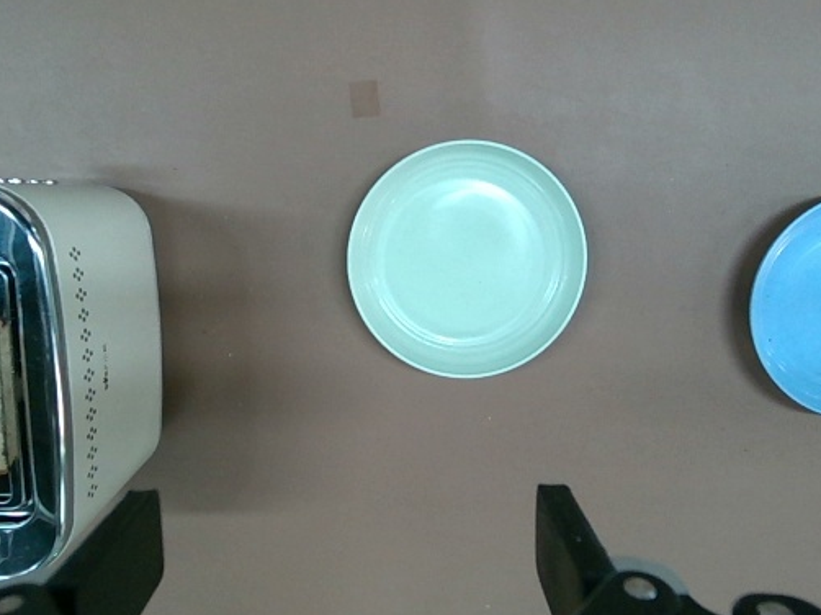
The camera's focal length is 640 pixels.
- the pale green plate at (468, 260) lateral side relative to the gripper: right
- the toaster depth (from camera) (meters): 0.41
- L/R offset from the fingertips to the toaster (meters): 0.19 left
- approach-axis distance from the fingertips to the pale green plate (meters): 0.38
